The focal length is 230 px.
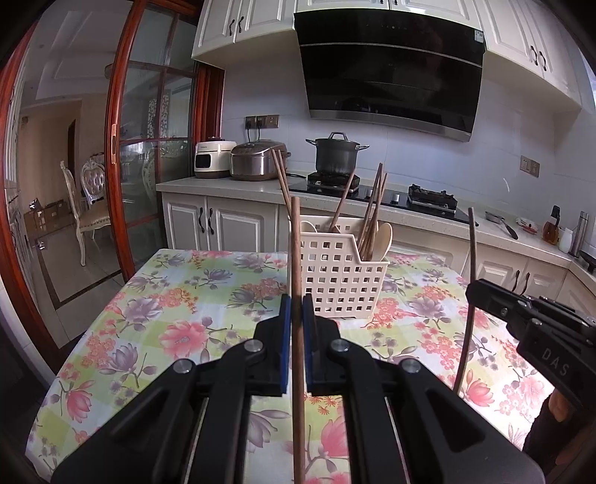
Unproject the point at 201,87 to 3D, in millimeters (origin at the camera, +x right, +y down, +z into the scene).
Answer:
(-697, -1153, 1283)

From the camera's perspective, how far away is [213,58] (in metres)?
1.057

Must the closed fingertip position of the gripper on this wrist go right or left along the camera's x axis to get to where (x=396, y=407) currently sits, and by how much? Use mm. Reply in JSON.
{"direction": "right", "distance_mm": 34}

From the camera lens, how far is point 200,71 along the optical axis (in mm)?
1211

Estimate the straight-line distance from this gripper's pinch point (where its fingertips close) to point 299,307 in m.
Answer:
0.013

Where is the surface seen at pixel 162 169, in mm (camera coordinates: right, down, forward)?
(-902, -509, 1293)

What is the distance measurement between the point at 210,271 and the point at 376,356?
363 millimetres

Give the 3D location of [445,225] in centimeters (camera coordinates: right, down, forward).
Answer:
(49.0, -6.6, 64.5)

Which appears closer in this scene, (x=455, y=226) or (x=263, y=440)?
(x=263, y=440)

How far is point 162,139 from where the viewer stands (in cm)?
121.3

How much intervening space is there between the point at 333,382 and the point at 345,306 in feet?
0.959

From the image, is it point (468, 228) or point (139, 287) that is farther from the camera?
point (468, 228)

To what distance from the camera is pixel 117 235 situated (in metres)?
1.020

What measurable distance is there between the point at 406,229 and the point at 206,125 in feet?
5.016

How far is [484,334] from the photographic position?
0.298 meters

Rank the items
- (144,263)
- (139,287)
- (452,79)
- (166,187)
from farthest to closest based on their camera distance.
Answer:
(144,263)
(166,187)
(452,79)
(139,287)

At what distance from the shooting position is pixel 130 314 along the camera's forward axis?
31.0cm

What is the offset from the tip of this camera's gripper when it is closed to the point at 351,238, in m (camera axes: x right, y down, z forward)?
(0.071, -0.043, 0.167)

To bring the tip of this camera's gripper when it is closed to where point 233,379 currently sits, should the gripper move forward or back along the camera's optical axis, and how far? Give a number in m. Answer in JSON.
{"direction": "back", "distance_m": 0.069}

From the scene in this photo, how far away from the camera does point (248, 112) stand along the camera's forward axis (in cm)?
138.0

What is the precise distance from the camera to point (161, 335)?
283 mm

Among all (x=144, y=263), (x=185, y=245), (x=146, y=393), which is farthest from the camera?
(x=144, y=263)

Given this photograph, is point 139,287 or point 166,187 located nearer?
point 139,287

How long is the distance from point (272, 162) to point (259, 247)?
18.44 inches

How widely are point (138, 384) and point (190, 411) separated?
0.250 m

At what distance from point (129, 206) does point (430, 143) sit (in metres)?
1.794

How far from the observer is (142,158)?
1.110m
